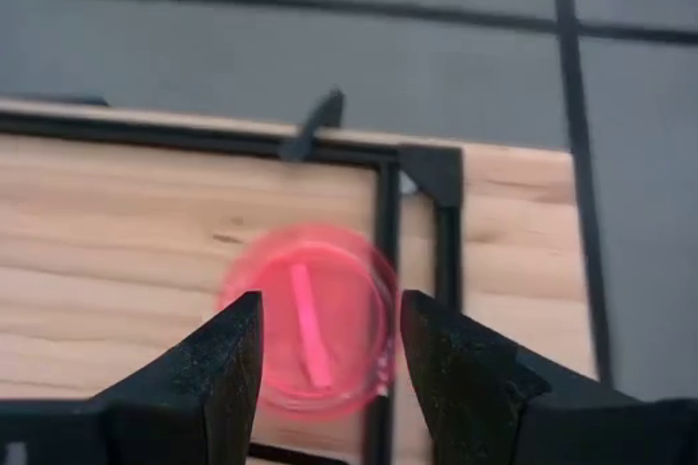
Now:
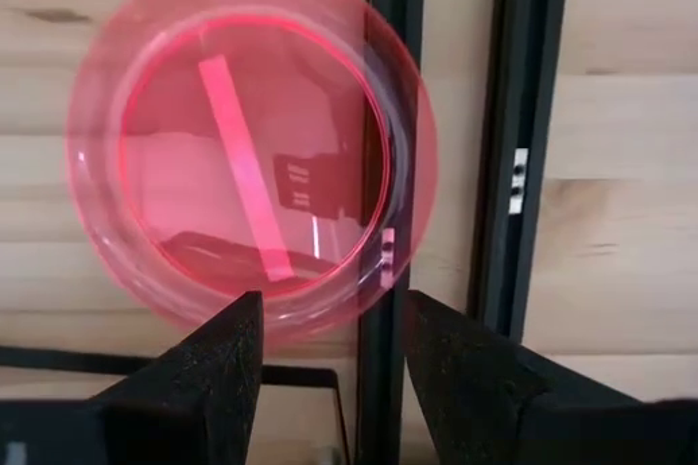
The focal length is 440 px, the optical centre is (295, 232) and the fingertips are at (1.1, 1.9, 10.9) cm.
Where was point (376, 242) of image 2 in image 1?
[374, 366]
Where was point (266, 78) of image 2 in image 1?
[324, 278]
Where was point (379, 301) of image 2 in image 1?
[376, 399]
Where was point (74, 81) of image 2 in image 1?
[228, 269]
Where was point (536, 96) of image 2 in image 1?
[456, 297]
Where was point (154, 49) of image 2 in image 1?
[271, 258]
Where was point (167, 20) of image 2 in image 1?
[279, 246]
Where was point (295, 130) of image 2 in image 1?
[336, 303]
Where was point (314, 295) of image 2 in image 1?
[337, 393]
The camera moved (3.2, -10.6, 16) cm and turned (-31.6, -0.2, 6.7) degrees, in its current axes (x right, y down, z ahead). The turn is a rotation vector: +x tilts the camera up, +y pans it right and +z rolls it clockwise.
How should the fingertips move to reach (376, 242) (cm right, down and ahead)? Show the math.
In image 1: (374, 366)
Lens distortion: small
Corrected for the turn = (374, 366) rotated by (31.6, 0.2, -6.7) degrees = (376, 107)
Parallax in y = 107 - 242 = -135 px
Pixels from centre = 107 - 232 = -125 px
Depth = (focal length · move down - pixels from centre · move ahead) / parallax = (440 · (-10.6) - (-125) · 16) / (-135) = (-4664 - (-2000)) / (-135) = -2664 / (-135) = 19.7 cm
Right of the camera = (x - centre x) · depth / focal length = (376 - 295) · 19.7 / 440 = 3.6 cm
Down from the camera = (y - centre y) · depth / focal length = (242 - 232) · 19.7 / 440 = 0.4 cm
From the fingertips = (right, down, depth) - fingertips = (3.6, 0.4, 19.7) - (1.1, 1.9, 10.9) = (2.5, -1.5, 8.8) cm
Between the fingers? no
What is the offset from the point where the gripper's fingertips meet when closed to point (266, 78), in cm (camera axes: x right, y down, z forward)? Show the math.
In image 1: (324, 278)
Lens distortion: small
Corrected for the turn = (324, 278) rotated by (31.6, 0.2, -6.7) degrees = (319, 17)
Parallax in y = 17 - 78 = -61 px
Pixels from centre = 17 - 232 = -215 px
Depth = (focal length · move down - pixels from centre · move ahead) / parallax = (440 · (-10.6) - (-215) · 16) / (-61) = (-4664 - (-3440)) / (-61) = -1224 / (-61) = 20.1 cm
Right of the camera = (x - centre x) · depth / focal length = (266 - 295) · 20.1 / 440 = -1.3 cm
Down from the camera = (y - centre y) · depth / focal length = (78 - 232) · 20.1 / 440 = -7.0 cm
From the fingertips = (right, down, depth) - fingertips = (-1.3, -7.0, 20.1) - (1.1, 1.9, 10.9) = (-2.4, -8.9, 9.2) cm
Between the fingers? no
